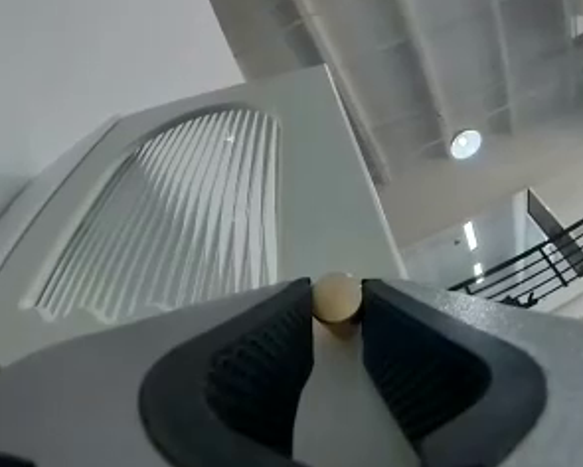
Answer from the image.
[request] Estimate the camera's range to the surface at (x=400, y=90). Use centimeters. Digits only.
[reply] 428
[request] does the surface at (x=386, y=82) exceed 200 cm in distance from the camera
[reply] yes
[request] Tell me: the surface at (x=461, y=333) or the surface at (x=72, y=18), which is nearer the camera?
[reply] surface at (x=461, y=333)
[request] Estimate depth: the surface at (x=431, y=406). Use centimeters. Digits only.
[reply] 8
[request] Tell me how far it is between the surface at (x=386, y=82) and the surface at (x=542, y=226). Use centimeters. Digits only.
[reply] 408
